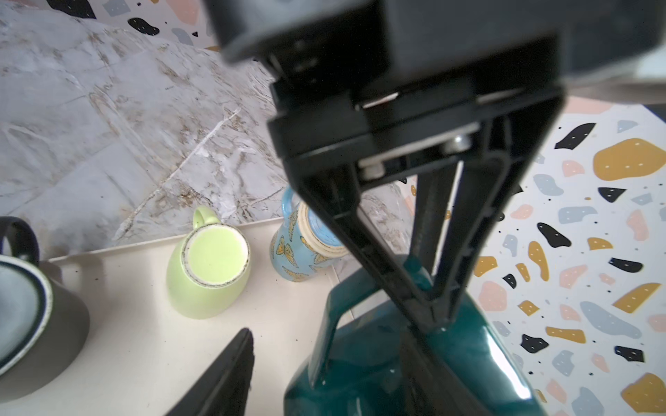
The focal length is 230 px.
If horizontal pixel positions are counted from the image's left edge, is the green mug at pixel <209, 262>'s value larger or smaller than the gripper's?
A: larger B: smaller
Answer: B
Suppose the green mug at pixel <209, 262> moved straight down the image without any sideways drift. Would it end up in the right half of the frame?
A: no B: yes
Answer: A
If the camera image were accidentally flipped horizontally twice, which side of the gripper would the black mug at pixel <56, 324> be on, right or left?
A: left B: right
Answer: A
